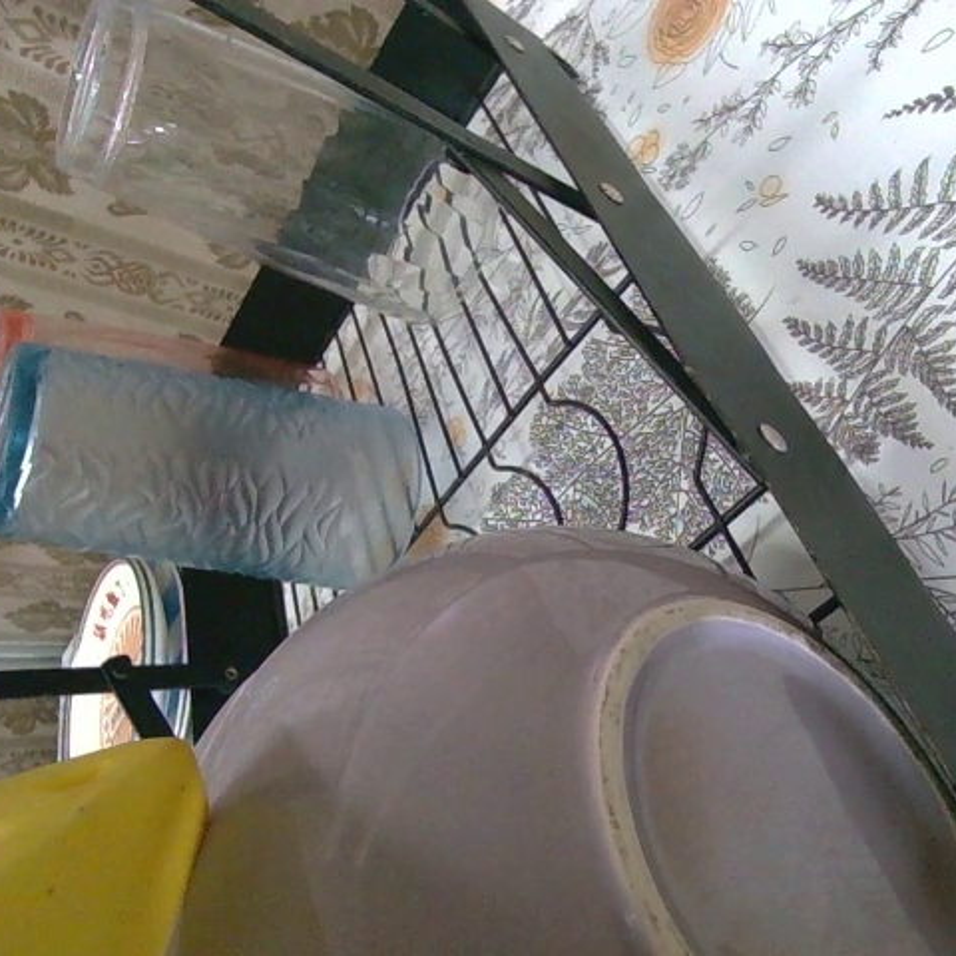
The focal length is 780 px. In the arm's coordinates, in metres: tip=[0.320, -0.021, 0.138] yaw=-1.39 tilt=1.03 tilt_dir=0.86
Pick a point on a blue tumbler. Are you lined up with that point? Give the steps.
Blue tumbler: pixel (114, 457)
Spot straight below the gripper: (593, 773)
Offset right in the picture ≈ -0.207 m
Offset up in the picture ≈ 0.089 m
Picture right, in the arm's axes = (cos(yaw), sin(yaw)) = (cos(-1.39), sin(-1.39)) = (0.180, -0.984)
Picture up, in the arm's axes = (-sin(yaw), cos(yaw)) = (0.984, 0.180)
Move = offset right * picture right + offset up * picture up = -0.207 * (0.180, -0.984) + 0.089 * (0.984, 0.180) = (0.050, 0.220) m
New position = tip + move = (0.320, -0.021) + (0.050, 0.220) = (0.370, 0.199) m
Length of the move = sqrt(0.050^2 + 0.220^2) = 0.226 m
Lined up (within 0.02 m)? 0.226 >= 0.02, so no
